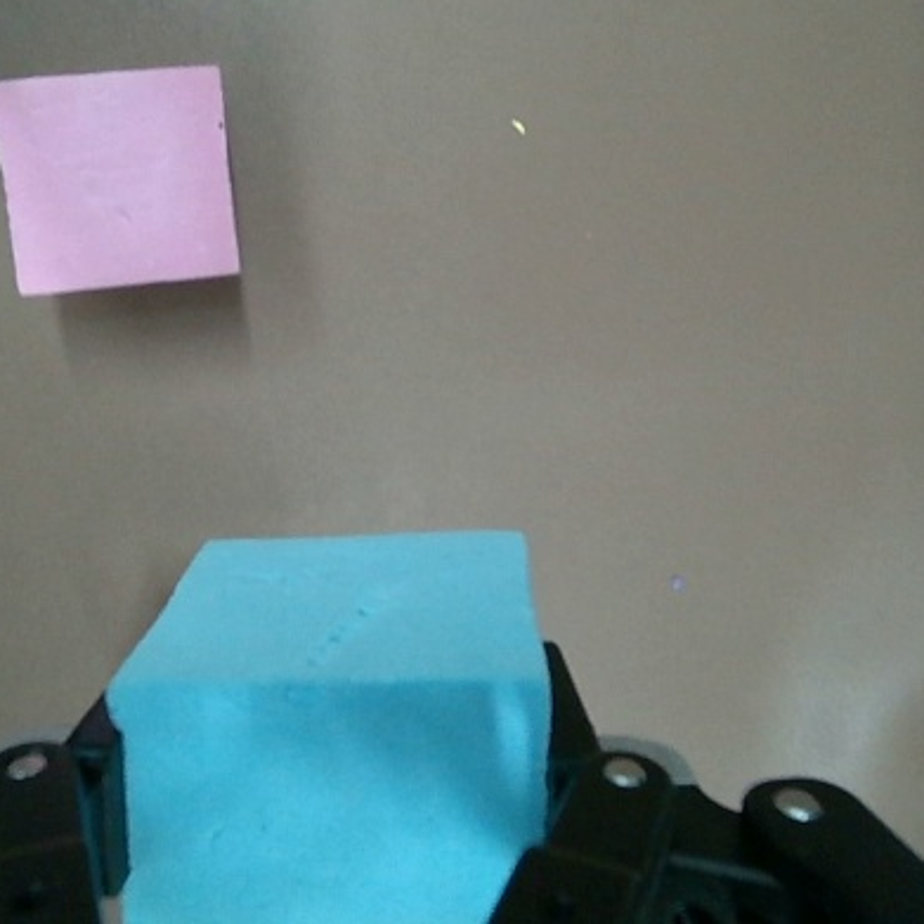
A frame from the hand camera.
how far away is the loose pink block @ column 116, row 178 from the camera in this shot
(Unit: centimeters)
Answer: 25.7 cm
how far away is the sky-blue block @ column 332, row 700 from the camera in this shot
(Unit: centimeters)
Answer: 11.8 cm
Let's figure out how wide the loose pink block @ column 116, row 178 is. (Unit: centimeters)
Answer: 6.1 cm
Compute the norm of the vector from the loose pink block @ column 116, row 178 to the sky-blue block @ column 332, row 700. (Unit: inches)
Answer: 7.2 in
